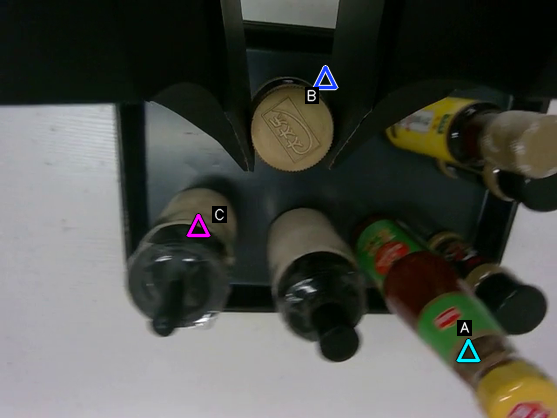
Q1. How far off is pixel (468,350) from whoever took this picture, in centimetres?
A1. ~17 centimetres.

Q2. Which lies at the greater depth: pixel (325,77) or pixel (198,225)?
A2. Pixel (325,77).

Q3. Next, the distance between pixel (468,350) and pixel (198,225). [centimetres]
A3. ~17 centimetres.

